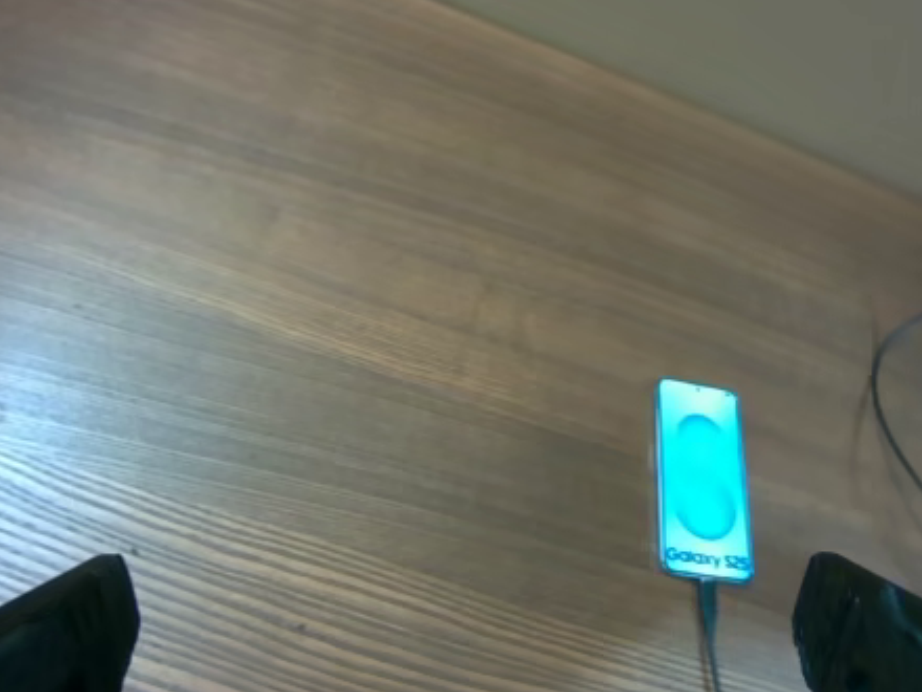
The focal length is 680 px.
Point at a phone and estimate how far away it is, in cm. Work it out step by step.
Location: (705, 548)
Edges: (698, 385), (706, 580)
Size in pixels = sqrt((706 - 698)^2 + (580 - 385)^2) = 195 px
Actual size ≈ 14.4 cm
Depth = focal length * actual size / size in pixels = 680 * 14.4 / 195 = 50.2 cm
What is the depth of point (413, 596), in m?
0.416
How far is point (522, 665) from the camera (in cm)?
41.6
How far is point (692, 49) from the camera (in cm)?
63.7
